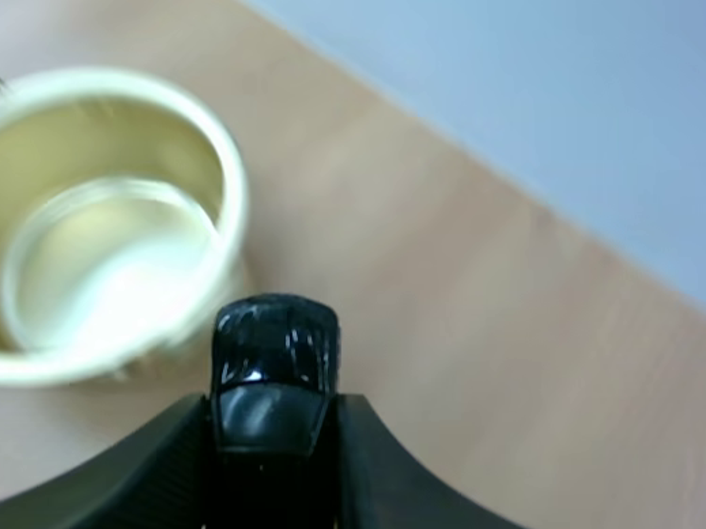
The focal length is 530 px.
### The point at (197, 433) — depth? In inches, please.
The point at (197, 433) sits about 4.0 in away.

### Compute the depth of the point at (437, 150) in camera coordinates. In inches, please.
Its depth is about 14.0 in.

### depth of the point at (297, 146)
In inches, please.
About 14.0 in.

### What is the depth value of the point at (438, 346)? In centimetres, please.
That's 28.8 cm.

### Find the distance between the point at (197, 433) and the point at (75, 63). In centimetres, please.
Roughly 38.5 cm in a straight line.

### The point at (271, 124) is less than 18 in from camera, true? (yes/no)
Yes

